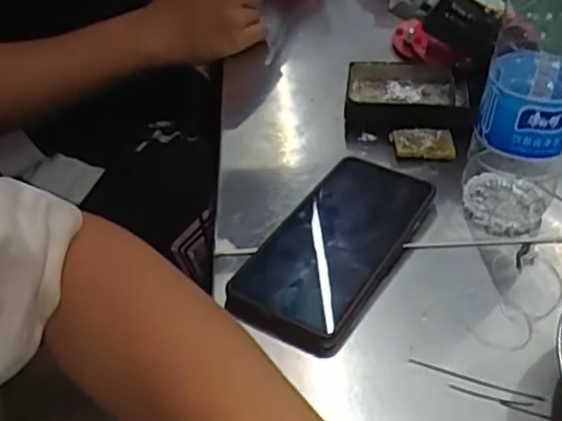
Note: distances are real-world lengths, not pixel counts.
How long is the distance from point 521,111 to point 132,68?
42.2cm

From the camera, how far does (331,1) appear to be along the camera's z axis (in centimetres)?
77.8

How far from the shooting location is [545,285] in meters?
0.397

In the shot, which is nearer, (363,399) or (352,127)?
(363,399)

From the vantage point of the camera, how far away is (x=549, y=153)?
387 millimetres

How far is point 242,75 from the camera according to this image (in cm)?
70.4

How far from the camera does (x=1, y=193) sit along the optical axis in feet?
0.988

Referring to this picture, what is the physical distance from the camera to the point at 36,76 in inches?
25.75

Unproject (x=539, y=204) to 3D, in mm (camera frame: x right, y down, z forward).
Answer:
(189, -5, 443)

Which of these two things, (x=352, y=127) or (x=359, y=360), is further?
(x=352, y=127)

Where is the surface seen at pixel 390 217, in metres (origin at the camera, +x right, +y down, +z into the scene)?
(0.077, 0.005, 0.430)

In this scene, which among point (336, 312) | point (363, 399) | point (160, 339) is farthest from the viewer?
point (336, 312)

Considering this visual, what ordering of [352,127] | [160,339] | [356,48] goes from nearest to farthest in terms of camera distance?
[160,339] → [352,127] → [356,48]

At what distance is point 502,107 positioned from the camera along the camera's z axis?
384 mm

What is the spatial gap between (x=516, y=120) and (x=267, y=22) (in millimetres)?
427

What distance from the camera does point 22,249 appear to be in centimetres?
28.8

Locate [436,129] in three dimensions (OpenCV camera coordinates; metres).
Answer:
(0.132, -0.069, 0.517)

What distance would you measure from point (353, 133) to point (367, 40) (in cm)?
32.5

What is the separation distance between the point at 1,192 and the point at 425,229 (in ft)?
0.888

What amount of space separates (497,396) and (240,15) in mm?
458

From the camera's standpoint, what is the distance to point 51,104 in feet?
2.240

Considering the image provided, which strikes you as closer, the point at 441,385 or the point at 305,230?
the point at 441,385

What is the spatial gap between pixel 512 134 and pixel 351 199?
0.391ft
